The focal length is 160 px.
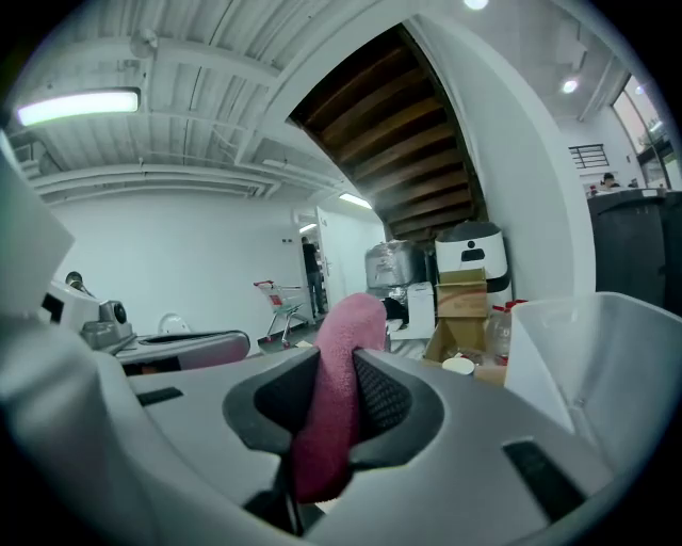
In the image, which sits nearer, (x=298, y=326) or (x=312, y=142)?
(x=312, y=142)

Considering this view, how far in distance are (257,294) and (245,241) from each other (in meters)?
0.78

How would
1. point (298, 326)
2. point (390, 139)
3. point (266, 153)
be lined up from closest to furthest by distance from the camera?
point (390, 139), point (266, 153), point (298, 326)

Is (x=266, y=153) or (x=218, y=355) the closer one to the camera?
(x=218, y=355)

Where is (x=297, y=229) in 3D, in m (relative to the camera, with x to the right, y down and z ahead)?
(-0.722, -0.704, 2.766)

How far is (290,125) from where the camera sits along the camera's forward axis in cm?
122.3

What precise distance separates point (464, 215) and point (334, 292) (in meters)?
2.56

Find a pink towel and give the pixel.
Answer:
[327, 427]

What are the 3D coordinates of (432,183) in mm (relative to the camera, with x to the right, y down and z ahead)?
(1077, -989, 1589)

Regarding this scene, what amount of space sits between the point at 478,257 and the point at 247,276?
252.5cm

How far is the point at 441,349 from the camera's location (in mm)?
901

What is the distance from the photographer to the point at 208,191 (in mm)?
1734

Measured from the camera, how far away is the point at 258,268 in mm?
2209

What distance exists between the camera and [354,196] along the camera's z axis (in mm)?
2999

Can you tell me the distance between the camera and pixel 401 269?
4.688 ft

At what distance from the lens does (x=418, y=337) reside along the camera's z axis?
974 millimetres

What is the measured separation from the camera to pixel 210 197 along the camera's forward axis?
1762mm

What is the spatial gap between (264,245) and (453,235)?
2.35 meters
